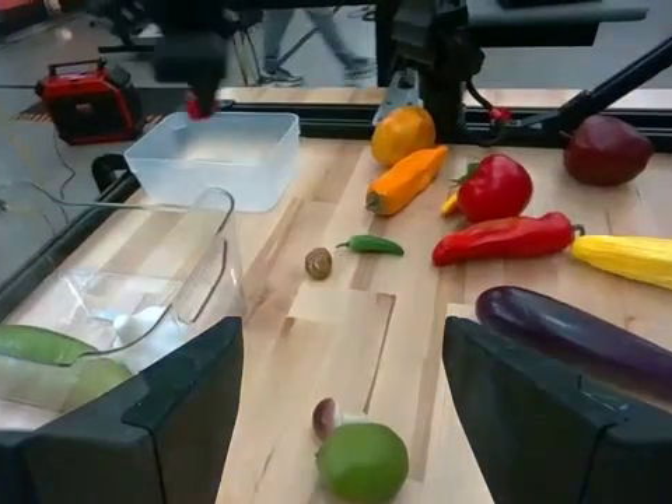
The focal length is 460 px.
> Suppose one were moved onto the camera's line of sight to the other, both keeping their distances. Which of the small red pepper at (515, 237) or the green lime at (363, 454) would do the blocking?
the green lime
> With x increasing to the right across the image, is the x-coordinate of the small red pepper at (515, 237) less than that of the green lime?
no
> Suppose the robot picks up the small red pepper at (515, 237), then the green lime. Which way does its hand move between the picks, right or left?
left
